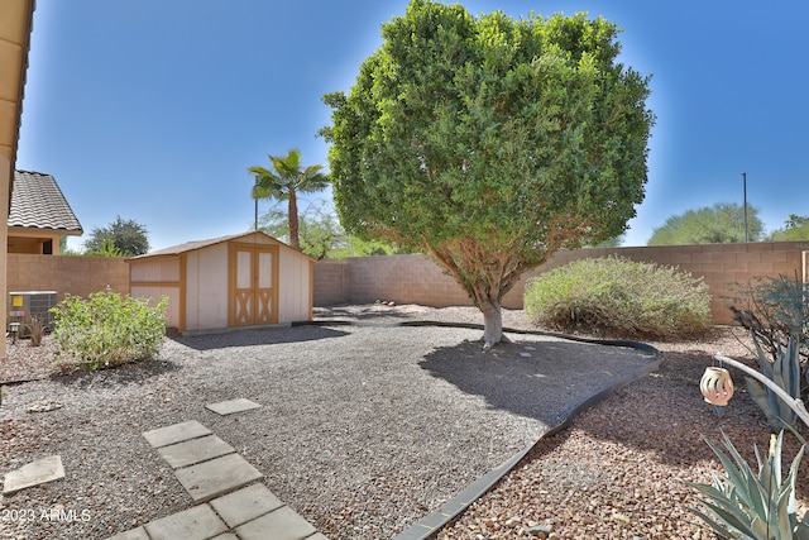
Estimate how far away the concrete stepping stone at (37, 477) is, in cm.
235.2
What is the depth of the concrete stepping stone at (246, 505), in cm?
212.7
